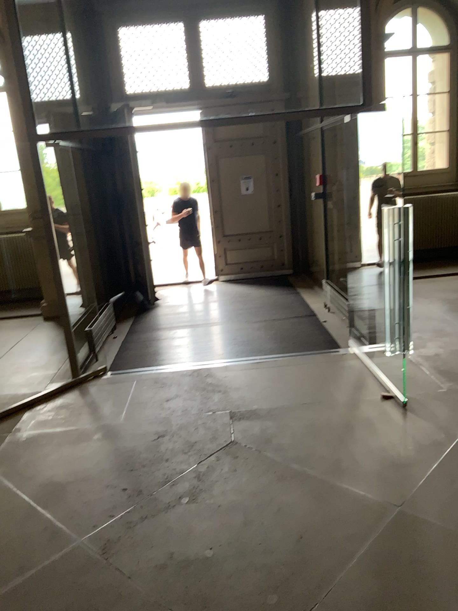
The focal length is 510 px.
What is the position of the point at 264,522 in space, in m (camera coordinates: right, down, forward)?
(0.19, 1.20, 2.80)

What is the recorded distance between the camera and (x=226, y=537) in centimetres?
272

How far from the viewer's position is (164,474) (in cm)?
333

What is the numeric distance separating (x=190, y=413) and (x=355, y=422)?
1306 mm

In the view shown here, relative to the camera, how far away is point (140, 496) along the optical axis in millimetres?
3133

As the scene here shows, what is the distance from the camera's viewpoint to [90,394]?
4711 millimetres

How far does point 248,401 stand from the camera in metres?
4.29

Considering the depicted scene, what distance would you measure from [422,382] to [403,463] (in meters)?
1.33

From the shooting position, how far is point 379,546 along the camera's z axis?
2.55 meters

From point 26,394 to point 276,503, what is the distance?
280 cm

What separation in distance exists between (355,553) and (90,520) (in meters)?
1.50

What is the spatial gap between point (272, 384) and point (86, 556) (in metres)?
2.30

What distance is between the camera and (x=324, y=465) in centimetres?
328

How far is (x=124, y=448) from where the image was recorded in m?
3.70

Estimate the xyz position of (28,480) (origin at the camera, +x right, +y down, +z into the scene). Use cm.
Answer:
(-136, 119, 343)

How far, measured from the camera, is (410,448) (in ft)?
11.1

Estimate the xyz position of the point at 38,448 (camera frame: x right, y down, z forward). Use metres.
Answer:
(-1.44, 1.09, 3.81)
